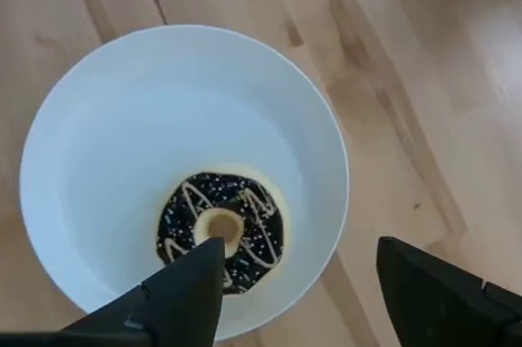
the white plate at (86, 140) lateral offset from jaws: left: 128mm
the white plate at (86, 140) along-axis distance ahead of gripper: 127mm
